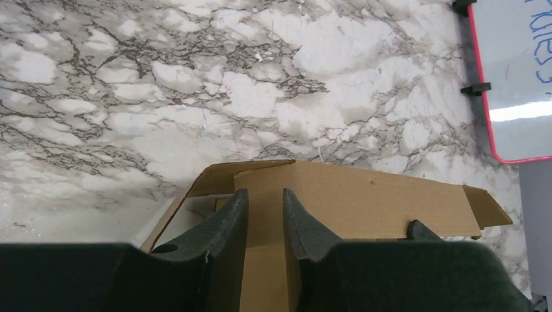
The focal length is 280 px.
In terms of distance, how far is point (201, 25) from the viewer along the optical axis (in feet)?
0.801

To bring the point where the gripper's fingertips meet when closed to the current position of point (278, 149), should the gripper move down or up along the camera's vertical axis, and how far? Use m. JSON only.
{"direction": "up", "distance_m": 0.029}

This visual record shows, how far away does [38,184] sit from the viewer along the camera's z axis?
0.582 ft

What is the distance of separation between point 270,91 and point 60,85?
0.544 ft

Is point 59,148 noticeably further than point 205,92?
No

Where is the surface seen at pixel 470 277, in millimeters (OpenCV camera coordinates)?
(22, 13, 32)

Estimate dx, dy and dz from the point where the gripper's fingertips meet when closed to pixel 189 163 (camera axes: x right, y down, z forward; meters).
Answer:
(-0.066, -0.015, 0.081)

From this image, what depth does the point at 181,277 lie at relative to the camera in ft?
0.158

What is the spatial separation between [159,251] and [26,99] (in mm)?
178

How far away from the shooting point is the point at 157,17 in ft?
0.739

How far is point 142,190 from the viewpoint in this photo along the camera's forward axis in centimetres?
21.0

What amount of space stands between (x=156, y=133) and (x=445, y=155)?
16.90 inches

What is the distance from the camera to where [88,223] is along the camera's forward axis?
0.623ft

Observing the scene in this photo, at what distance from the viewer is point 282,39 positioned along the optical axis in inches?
11.44

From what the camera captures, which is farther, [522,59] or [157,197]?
[522,59]

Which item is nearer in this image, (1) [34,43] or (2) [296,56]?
(1) [34,43]

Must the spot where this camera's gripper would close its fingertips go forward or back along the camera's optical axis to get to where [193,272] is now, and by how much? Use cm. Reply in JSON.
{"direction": "back", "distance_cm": 9.8}

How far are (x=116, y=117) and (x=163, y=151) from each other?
0.041 meters

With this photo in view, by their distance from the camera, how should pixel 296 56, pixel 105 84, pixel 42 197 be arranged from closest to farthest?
pixel 42 197 < pixel 105 84 < pixel 296 56

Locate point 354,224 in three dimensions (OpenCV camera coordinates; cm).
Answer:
(4.7, 4.0, 17.4)

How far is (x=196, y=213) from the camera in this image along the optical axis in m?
0.230

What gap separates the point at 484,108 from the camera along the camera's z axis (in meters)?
0.485

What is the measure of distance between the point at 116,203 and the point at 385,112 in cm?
32.3

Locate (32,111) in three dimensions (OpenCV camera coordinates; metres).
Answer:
(-0.158, -0.031, 0.179)

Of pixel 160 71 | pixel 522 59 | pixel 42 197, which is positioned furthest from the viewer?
pixel 522 59

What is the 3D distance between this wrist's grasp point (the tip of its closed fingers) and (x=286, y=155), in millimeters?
136

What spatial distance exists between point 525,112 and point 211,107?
521mm
